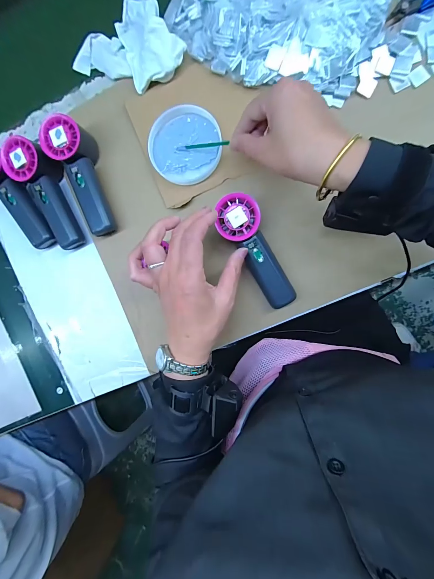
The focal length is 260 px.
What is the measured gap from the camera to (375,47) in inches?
13.16

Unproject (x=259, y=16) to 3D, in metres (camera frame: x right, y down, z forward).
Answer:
(0.053, -0.338, 0.325)

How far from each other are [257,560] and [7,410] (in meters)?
0.477

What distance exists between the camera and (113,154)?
15.49 inches

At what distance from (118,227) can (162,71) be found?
0.217 metres

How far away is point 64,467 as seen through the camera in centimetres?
59.1

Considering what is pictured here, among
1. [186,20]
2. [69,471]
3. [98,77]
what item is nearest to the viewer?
[186,20]

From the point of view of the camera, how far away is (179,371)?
11.41 inches

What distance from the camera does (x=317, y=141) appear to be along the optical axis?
0.755 ft

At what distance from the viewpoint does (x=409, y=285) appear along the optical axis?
3.347ft

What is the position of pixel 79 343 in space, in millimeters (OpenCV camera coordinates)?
(-220, 86, 420)

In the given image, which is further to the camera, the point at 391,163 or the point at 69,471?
the point at 69,471

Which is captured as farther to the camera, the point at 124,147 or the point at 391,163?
the point at 124,147

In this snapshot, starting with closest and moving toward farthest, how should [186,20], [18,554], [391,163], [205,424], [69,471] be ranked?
[391,163]
[205,424]
[186,20]
[18,554]
[69,471]

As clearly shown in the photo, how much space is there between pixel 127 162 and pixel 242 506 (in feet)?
1.418

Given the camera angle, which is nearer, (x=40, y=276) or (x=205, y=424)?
(x=205, y=424)

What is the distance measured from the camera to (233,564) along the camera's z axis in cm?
16.6

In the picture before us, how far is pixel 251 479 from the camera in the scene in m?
0.196

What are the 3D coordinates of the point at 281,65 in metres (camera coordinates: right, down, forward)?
(0.082, -0.283, 0.333)

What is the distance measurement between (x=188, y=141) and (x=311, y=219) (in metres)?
0.206

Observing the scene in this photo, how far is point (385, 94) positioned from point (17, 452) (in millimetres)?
921

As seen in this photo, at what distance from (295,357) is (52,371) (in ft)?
1.284

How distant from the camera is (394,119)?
0.346 metres
